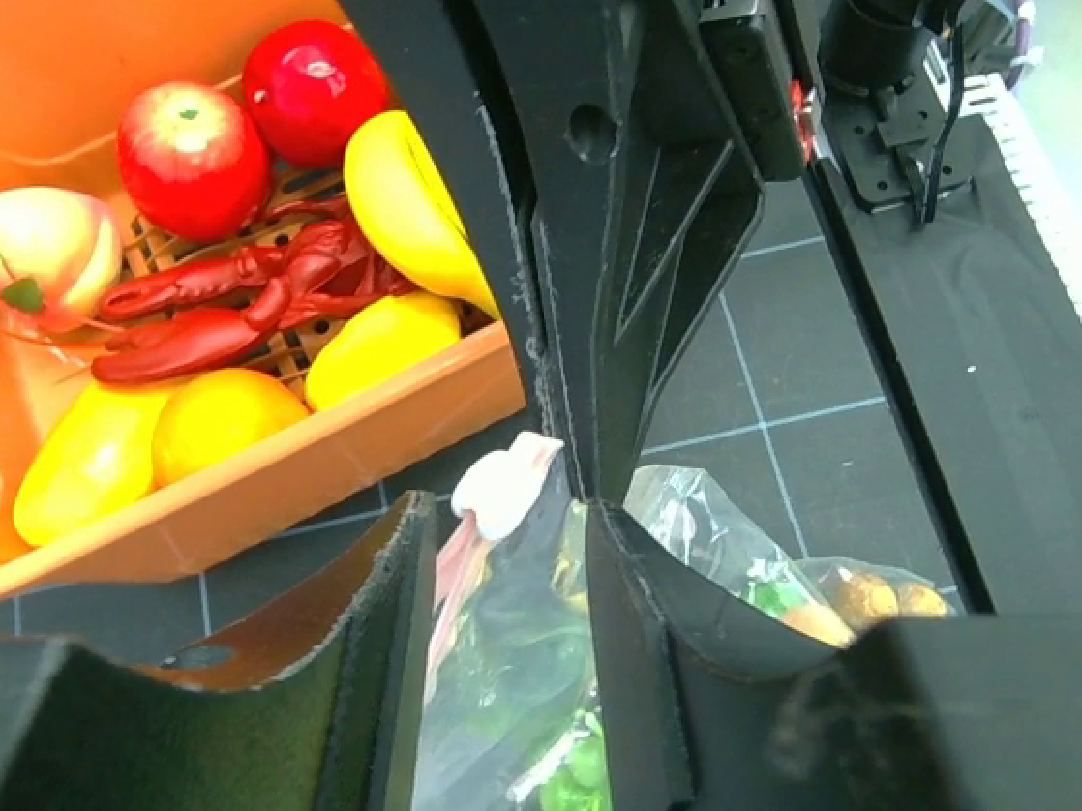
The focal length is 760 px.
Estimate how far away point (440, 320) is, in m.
0.352
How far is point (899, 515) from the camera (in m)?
0.407
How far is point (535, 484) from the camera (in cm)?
14.7
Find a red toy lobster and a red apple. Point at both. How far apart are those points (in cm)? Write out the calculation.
Red toy lobster: pixel (328, 273), depth ≈ 38.9 cm
Red apple: pixel (196, 163), depth ≈ 38.9 cm
Difference across the image ≈ 9.0 cm
Depth difference = 38.9 - 38.9 = 0.0 cm
Total distance = √(difference across the image² + depth difference²) = √(9.0² + 0.0²) = 9.0 cm
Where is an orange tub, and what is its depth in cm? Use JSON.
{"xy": [31, 53], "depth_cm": 37.1}
